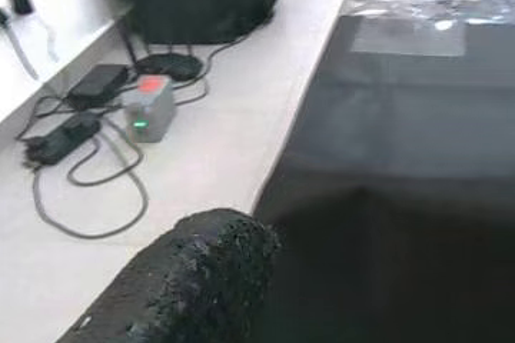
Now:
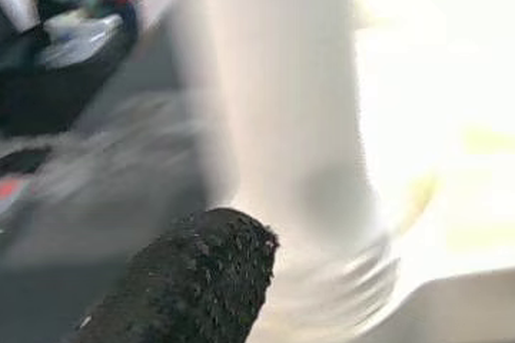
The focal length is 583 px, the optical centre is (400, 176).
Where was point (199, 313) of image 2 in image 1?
on the gripper
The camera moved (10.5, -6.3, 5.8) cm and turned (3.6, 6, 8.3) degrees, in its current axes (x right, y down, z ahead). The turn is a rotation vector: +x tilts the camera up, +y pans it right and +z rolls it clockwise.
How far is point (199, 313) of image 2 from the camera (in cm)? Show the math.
In image 1: it moves with the camera, so can't triangulate
Estimated depth: about 7.2 cm
